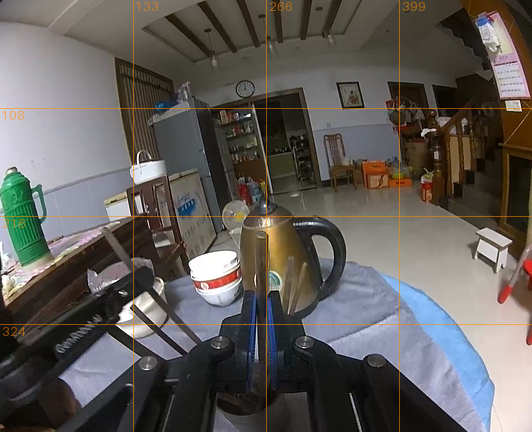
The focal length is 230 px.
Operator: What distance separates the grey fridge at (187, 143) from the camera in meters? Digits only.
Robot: 2.7
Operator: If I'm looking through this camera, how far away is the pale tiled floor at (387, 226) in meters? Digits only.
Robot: 2.2
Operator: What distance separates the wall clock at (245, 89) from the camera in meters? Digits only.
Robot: 4.1
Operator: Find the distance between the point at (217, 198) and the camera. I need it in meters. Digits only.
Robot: 2.9
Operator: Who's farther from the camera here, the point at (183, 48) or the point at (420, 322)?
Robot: point at (183, 48)
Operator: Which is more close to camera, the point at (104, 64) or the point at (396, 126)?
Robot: point at (104, 64)
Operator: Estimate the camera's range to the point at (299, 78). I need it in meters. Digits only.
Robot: 4.0
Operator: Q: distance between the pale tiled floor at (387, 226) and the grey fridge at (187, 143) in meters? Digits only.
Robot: 2.5
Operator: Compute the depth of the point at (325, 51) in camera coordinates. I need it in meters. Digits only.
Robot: 3.7
